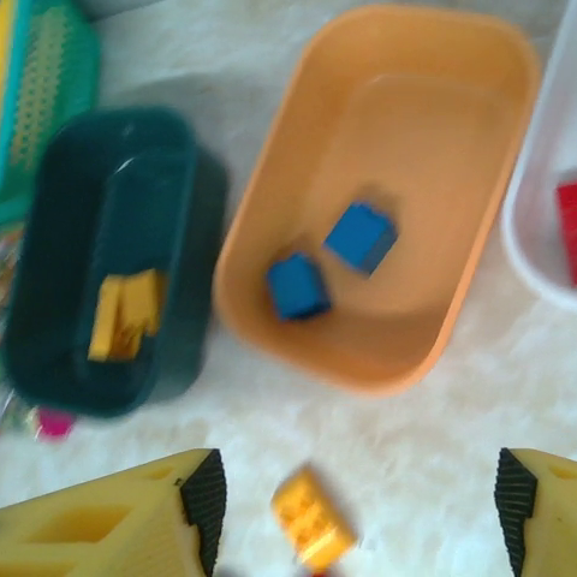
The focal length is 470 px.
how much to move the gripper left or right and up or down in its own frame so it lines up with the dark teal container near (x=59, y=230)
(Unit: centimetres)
left by 26.4, down by 5.7
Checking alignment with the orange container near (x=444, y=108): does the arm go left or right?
right
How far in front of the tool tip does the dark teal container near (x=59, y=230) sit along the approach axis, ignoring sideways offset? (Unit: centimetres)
32.9
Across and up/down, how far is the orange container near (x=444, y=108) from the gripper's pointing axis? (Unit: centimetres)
right by 6.4, up by 4.4
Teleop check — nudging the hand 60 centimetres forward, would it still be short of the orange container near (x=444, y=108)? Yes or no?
No.
